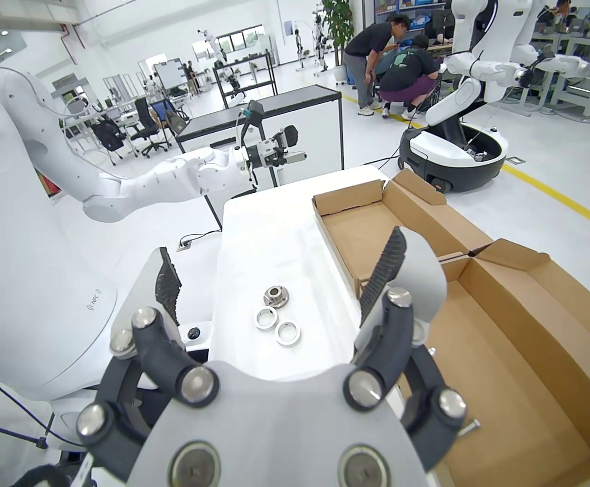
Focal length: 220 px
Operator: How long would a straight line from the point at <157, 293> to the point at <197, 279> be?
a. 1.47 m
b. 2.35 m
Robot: a
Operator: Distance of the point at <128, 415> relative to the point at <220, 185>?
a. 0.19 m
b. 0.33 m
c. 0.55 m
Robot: c
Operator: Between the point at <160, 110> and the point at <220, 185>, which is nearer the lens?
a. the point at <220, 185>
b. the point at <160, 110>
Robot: a
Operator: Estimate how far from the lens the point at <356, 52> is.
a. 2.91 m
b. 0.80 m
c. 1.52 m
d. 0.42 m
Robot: a
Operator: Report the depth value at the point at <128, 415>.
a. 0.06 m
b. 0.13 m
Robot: a
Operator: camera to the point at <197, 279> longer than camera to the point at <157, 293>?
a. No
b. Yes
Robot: b
